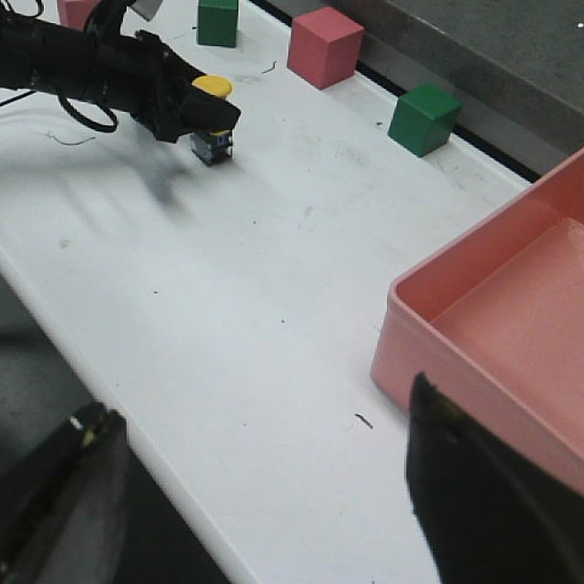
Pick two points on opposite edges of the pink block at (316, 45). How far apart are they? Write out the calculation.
True size ≈ 8.0 cm
Edges: (291, 40), (357, 55)
Size in pixels = sqrt((357 - 291)^2 + (55 - 40)^2) = 68 px
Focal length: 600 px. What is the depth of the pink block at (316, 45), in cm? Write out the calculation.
Depth = focal length * true size / size in pixels = 600 * 8.0 / 68 = 70.6 cm
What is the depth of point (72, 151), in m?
0.597
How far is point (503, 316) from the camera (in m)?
0.510
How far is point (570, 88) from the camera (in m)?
0.581
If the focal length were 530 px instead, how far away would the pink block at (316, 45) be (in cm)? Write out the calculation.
Depth = focal length * true size / size in pixels = 530 * 8.0 / 68 = 62.4 cm
